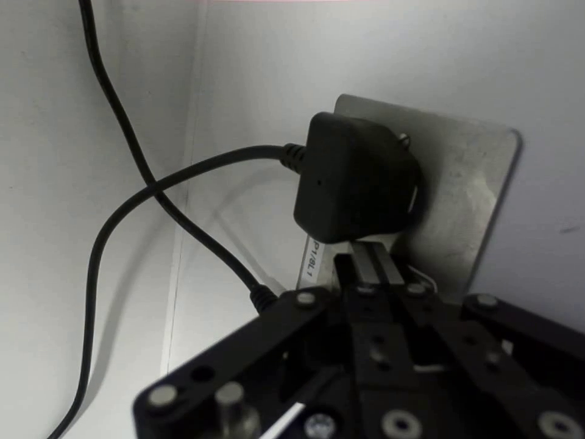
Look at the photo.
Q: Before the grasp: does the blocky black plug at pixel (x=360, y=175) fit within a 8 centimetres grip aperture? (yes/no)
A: Yes
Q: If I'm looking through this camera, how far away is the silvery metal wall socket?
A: 13.9 centimetres
